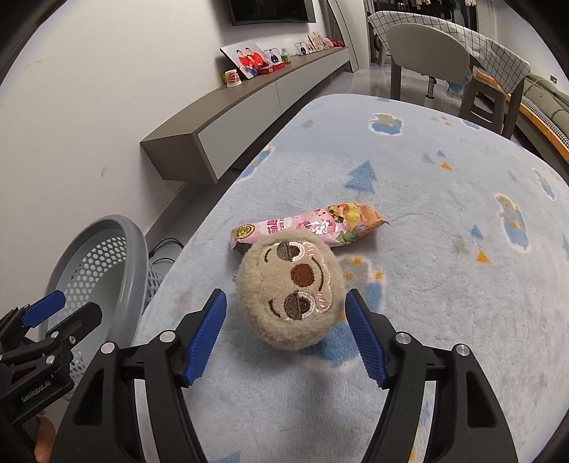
The real-world distance between the grey perforated basket seen at [105, 267] and the pink snack wrapper seen at [340, 224] is approximately 15.4 in.
Width-wise, the round plush sloth keychain seen at [291, 293] comes in at 2.5 in.
